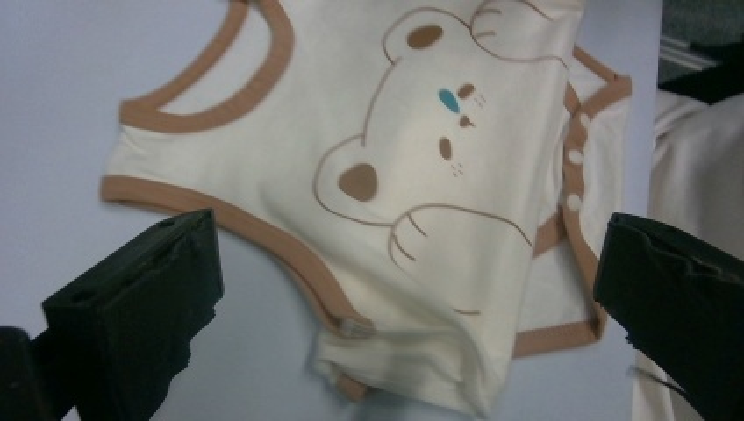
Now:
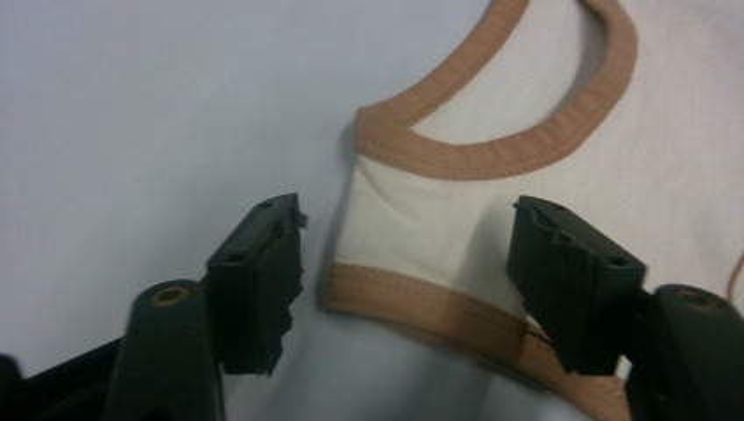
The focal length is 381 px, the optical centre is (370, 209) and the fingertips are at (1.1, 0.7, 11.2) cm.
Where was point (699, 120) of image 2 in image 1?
[323, 87]
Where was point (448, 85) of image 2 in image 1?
[184, 83]
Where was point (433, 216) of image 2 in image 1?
[163, 150]
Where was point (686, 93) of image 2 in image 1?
[318, 74]
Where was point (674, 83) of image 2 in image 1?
[312, 69]
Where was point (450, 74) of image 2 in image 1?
[186, 77]
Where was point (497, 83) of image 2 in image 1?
[212, 80]
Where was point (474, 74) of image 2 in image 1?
[201, 76]
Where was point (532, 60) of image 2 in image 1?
[234, 65]
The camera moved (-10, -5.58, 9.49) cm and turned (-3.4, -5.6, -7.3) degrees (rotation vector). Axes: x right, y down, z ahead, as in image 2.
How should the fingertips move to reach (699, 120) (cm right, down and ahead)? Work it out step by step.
Same point in image 1: (323, 87)
Lens distortion: small
Without the rotation = (323, 87) rotated by (3.4, 5.6, 7.3) degrees = (377, 60)
Disparity in x = 377 − 699 = -322 px
Pixels from centre = 377 − 370 = 7 px
Depth = (focal length × move right − pixels from centre × move ahead) / disparity = (381 × (-10) − 7 × 9.49) / (-322) = (-3810 − 66.43) / (-322) = -3876.43 / (-322) = 12.0 cm
Right of the camera ≈ 10.5 cm
Down from the camera ≈ -2.9 cm
Offset = (right, down, depth) − fingertips = (10.5, -2.9, 12.0) − (1.1, 0.7, 11.2) = (9.4, -3.6, 0.8) cm
Is that point where the fingertips would close? no
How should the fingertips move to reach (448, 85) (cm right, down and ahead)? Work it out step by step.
Same point in image 1: (184, 83)
Lens distortion: small
Without the rotation = (184, 83) rotated by (3.4, 5.6, 7.3) degrees = (243, 43)
Disparity in x = 243 − 448 = -205 px
Pixels from centre = 243 − 370 = -127 px
Depth = (focal length × move right − pixels from centre × move ahead) / disparity = (381 × (-10) − (-127) × 9.49) / (-205) = (-3810 − (-1205.23)) / (-205) = -2604.77 / (-205) = 12.7 cm
Right of the camera = (x − centre x) × depth / focal length = (448 − 370) × 12.7 / 381 = 2.6 cm
Down from the camera = (y − centre y) × depth / focal length = (85 − 209) × 12.7 / 381 = -4.1 cm
Offset = (right, down, depth) − fingertips = (2.6, -4.1, 12.7) − (1.1, 0.7, 11.2) = (1.5, -4.8, 1.5) cm
Is that point where the fingertips would close? no
